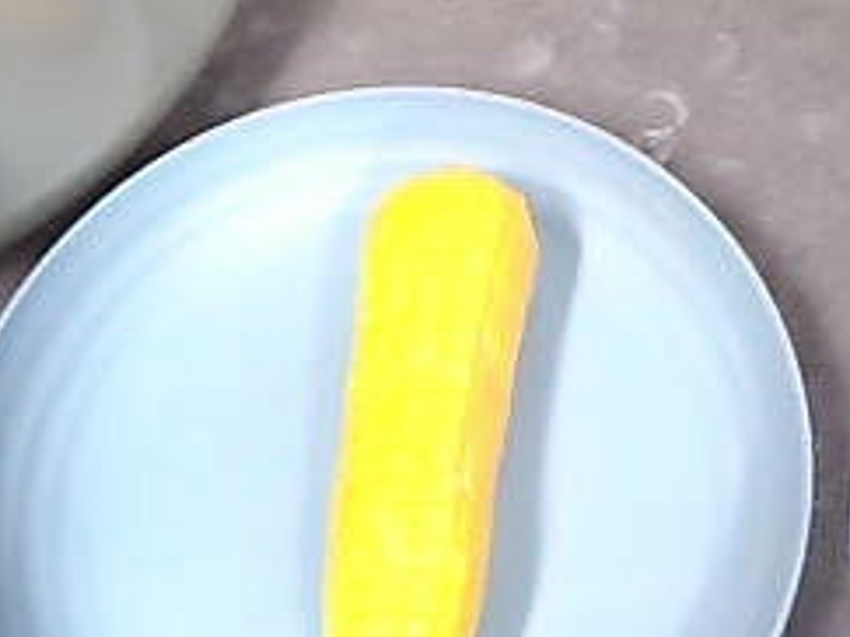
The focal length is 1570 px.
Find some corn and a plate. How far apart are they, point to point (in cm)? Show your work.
Corn: at (428, 449), depth ≈ 34.1 cm
Plate: at (127, 502), depth ≈ 38.2 cm
Offset in the image plane ≈ 7.3 cm
Depth offset = 38.2 - 34.1 = 4.1 cm
Distance = √(offset in the image plane² + depth offset²) = √(7.3² + 4.1²) = 8.4 cm
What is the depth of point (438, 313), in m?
0.357
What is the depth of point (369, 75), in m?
0.441
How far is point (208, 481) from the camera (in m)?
0.381
